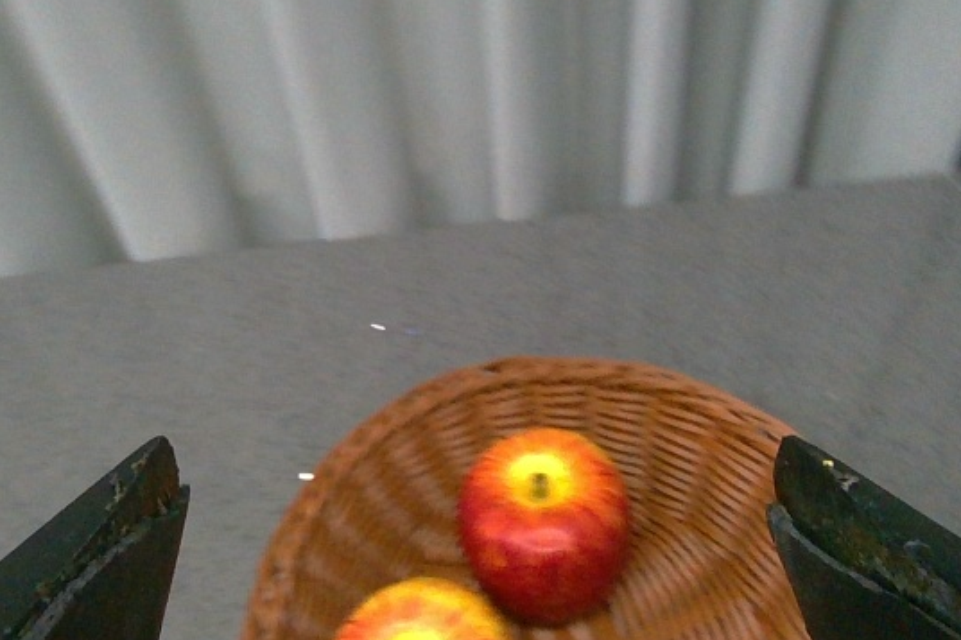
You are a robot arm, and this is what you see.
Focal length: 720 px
<question>Would you mind estimating how wide the apple located at (x=544, y=502) is? Measure in centimetres. Round it.</question>
<answer>7</answer>
